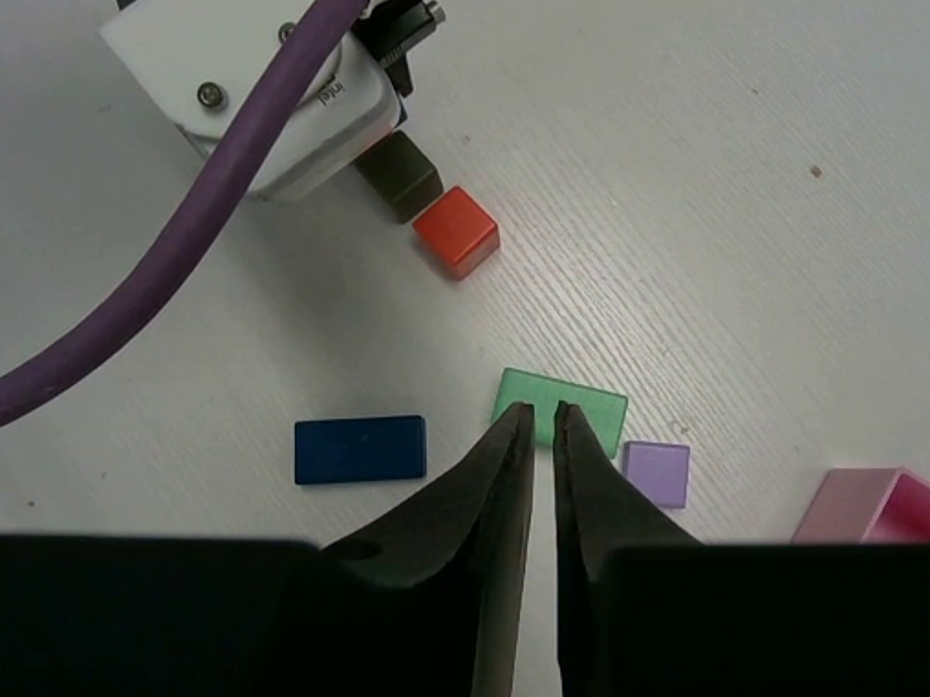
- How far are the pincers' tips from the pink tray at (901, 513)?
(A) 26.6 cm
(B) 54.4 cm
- A
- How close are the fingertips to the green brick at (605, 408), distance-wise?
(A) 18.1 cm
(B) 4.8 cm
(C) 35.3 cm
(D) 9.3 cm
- A
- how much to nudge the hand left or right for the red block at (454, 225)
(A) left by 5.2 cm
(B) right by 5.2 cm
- A
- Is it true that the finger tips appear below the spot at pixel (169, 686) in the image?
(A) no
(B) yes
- A
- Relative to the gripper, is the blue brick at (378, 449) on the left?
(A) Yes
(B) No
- A
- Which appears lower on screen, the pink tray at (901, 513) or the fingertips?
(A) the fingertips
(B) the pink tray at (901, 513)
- B
